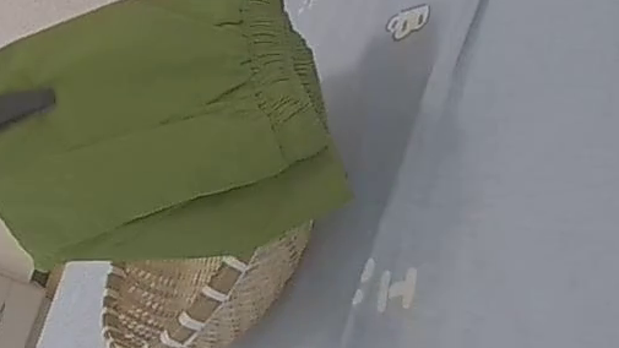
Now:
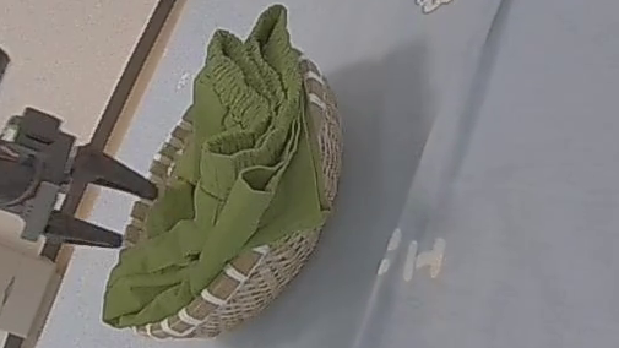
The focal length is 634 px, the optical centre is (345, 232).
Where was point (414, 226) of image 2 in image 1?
[387, 255]
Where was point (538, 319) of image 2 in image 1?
out of view
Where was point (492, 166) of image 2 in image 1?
[462, 194]
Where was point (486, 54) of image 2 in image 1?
[455, 81]
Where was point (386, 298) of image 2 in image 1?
[362, 328]
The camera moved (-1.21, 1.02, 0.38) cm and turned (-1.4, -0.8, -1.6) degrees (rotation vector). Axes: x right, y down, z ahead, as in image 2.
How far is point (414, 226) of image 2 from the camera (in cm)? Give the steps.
In image 1: (387, 255)
Lens distortion: small
With the camera's turn undone = (387, 255) rotated by (1.4, 0.8, 1.6) degrees = (395, 241)
Disparity in x = 395 - 414 = -19 px
Pixels from centre = 395 - 345 = 50 px
Depth = (focal length * move right - pixels from centre * move ahead) / disparity = (634 * (-1.21) - 50 * 0.38) / (-19) = (-767.14 - 19) / (-19) = -786.14 / (-19) = 41.4 cm
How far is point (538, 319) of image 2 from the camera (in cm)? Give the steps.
In image 1: out of view, so can't triangulate
Depth ~ 32.1 cm
